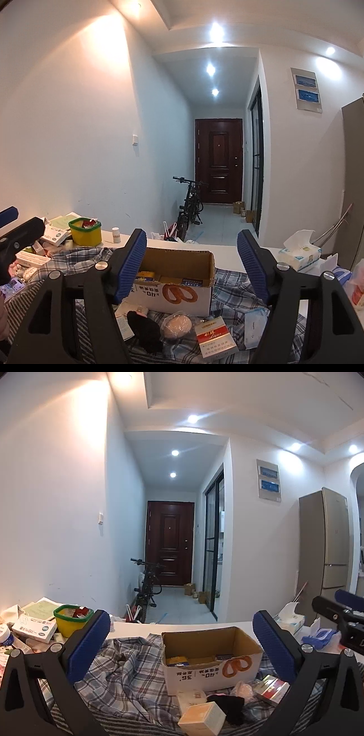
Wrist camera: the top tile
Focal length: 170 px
Report the depth value at the tissue pack located at (299, 253). Use m. No need to be exact. -> I'd estimate 0.4 m.
I want to know how far pixel (182, 129) is from the camera. Use m. No need to be exact. -> Roughly 3.2 m from the viewpoint.
Pixel (271, 120) nearer to the lens than pixel (246, 251)? True or false? -> false
depth from camera for pixel (177, 289)
Use m. No need to be exact. -> The camera is 0.3 m from pixel (177, 289).
Estimate how far from the lens pixel (199, 67) is. Use m. No need to be exact. -> 2.1 m.
Measure how far the tissue pack located at (299, 253) and pixel (177, 289) are from each other. Use m. No need to be exact. -> About 0.4 m.
Is the camera more than 5 m away from pixel (167, 132)? True or false? -> false
